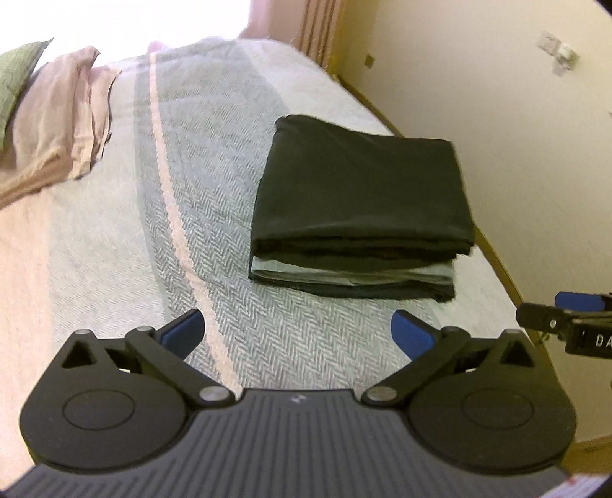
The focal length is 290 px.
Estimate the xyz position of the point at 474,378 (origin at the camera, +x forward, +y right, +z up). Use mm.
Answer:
(63, 46, -34)

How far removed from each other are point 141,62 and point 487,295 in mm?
1293

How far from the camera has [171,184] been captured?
0.503 metres

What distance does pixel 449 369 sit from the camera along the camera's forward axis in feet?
0.247

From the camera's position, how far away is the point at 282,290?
1.388 ft

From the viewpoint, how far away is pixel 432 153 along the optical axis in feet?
1.404

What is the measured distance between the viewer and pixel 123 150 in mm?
532

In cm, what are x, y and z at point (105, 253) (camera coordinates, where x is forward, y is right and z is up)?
(40.3, -34.7, 0.5)

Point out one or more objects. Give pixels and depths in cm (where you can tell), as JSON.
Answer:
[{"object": "bed", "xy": [115, 245], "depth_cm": 41.4}, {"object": "green cushion", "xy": [15, 77]}, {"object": "pants", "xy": [363, 192], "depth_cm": 38.9}, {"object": "wall", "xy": [497, 115], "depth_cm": 107.5}]

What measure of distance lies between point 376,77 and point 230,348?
6.905ft

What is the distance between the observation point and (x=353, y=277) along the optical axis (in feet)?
1.334

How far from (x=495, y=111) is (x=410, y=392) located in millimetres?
1582

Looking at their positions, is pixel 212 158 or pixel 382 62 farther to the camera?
pixel 382 62

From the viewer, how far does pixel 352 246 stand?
368 mm

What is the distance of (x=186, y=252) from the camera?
43.4 centimetres

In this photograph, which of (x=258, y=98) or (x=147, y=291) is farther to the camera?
(x=258, y=98)

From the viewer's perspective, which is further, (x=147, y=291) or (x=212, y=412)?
(x=147, y=291)

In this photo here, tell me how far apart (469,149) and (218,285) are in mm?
1518
